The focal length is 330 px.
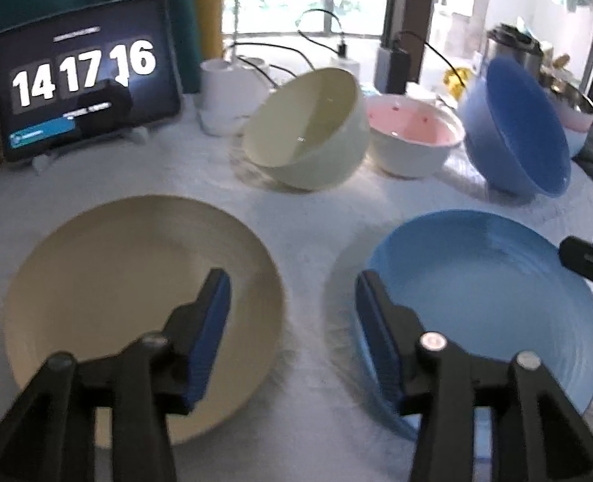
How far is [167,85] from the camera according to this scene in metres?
0.356

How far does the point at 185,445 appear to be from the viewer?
15.0 cm

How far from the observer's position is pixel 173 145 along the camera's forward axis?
0.351 metres

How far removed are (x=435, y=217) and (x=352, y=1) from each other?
2038 mm

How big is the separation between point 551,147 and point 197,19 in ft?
1.590

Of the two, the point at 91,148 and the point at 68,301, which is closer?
the point at 68,301

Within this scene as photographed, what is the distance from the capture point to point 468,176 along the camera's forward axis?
1.129 feet

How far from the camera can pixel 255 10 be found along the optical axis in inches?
62.17

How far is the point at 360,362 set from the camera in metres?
0.196

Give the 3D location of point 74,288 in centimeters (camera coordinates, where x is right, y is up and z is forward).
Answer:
(-16.3, -4.1, 20.5)

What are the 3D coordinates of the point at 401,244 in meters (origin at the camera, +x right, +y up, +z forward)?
(0.076, -0.004, 0.234)

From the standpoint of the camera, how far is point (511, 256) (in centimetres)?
23.8

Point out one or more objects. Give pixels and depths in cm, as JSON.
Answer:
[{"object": "tablet", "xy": [86, 79], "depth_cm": 30.5}, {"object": "cream bowl", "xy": [308, 127], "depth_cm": 33.1}]

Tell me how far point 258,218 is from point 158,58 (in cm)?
25.4

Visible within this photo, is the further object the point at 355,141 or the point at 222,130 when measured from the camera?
the point at 222,130

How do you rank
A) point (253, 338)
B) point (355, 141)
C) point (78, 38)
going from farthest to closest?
point (78, 38) → point (355, 141) → point (253, 338)

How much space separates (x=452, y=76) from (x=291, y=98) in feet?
1.004

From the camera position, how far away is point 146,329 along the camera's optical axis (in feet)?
0.642
